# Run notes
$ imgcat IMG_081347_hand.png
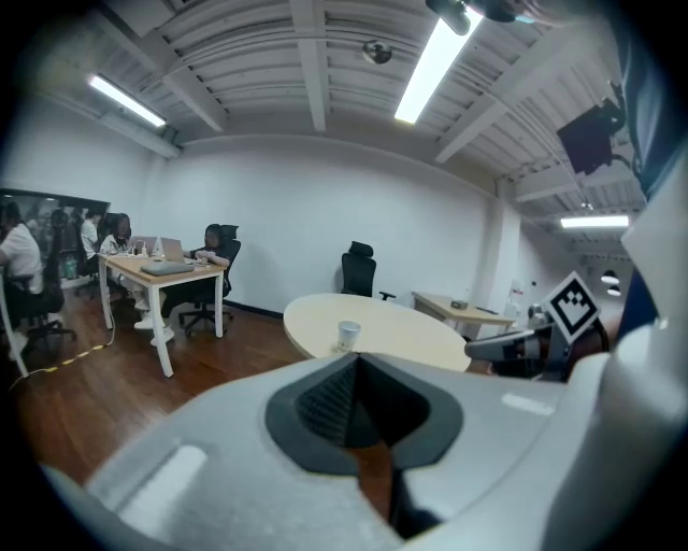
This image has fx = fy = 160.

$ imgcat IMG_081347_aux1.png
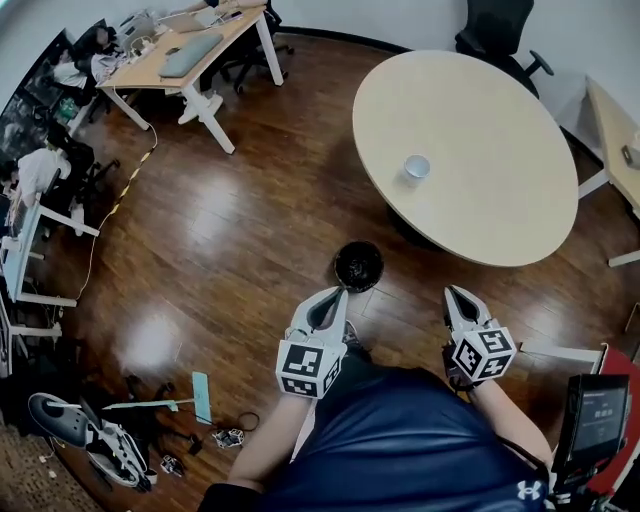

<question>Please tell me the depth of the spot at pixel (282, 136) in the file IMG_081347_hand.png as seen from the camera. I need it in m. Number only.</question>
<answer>1.58</answer>
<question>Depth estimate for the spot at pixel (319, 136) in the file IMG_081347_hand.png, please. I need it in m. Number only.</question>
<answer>1.63</answer>
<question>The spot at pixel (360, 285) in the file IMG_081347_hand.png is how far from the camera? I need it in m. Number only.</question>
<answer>1.79</answer>
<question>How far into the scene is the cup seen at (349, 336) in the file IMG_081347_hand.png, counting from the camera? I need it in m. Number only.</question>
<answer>0.47</answer>
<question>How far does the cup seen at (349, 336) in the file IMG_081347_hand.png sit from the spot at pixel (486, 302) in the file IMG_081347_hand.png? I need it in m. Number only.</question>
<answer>2.59</answer>
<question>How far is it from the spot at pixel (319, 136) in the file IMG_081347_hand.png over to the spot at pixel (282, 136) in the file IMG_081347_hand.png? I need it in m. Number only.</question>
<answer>0.48</answer>
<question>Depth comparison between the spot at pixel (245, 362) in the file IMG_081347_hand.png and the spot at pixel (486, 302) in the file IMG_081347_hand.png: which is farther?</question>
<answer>spot at pixel (486, 302) in the file IMG_081347_hand.png</answer>
